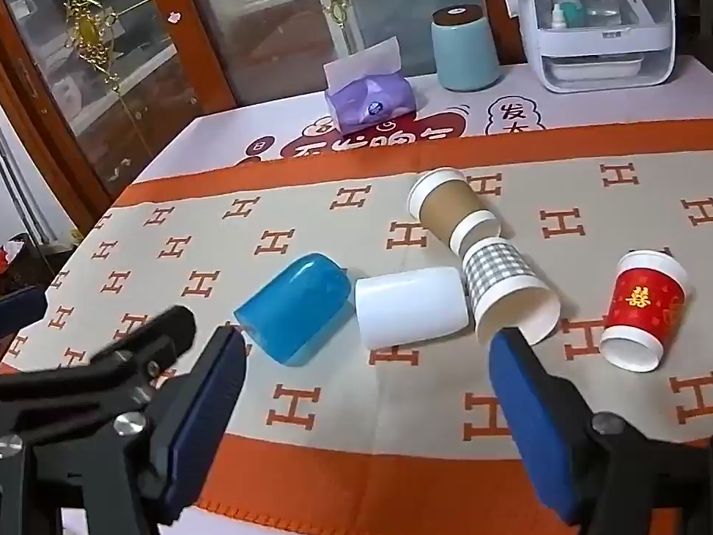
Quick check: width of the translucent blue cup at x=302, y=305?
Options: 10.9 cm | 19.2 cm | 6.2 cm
10.9 cm

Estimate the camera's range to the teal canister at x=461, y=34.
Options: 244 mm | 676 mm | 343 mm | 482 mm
676 mm

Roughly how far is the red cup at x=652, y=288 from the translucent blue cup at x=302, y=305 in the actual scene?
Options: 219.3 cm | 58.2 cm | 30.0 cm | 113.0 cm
30.0 cm

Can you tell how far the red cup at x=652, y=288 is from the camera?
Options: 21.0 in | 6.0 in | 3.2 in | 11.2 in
11.2 in

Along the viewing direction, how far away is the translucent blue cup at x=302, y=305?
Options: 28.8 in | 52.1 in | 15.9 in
15.9 in

